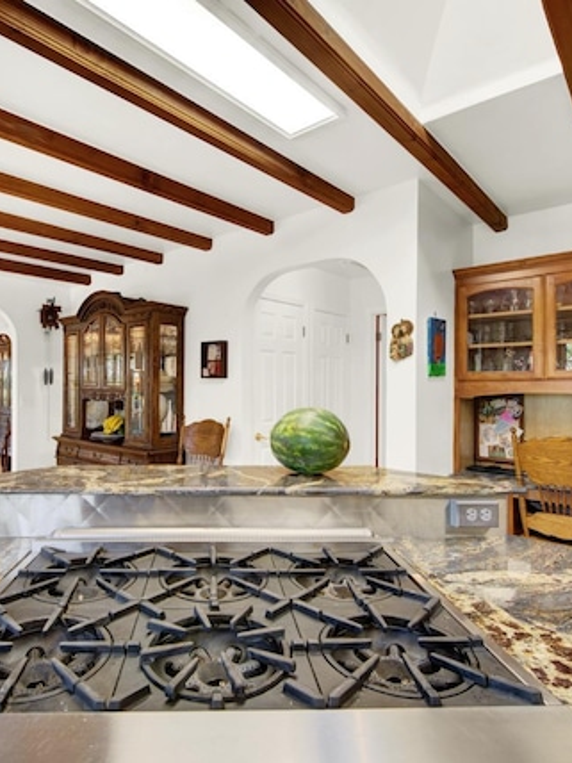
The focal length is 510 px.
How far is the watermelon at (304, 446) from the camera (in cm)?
148.1
